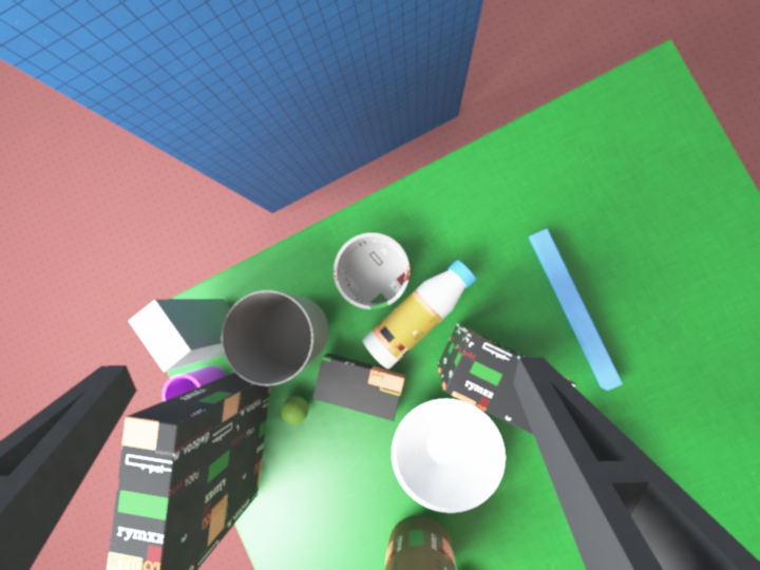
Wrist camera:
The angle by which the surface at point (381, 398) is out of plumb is 90°.
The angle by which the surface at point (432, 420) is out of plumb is 51°.
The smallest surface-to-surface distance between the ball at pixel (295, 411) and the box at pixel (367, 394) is 1.4 cm.
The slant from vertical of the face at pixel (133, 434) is 90°.
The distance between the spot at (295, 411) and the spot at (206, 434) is 12.4 cm.
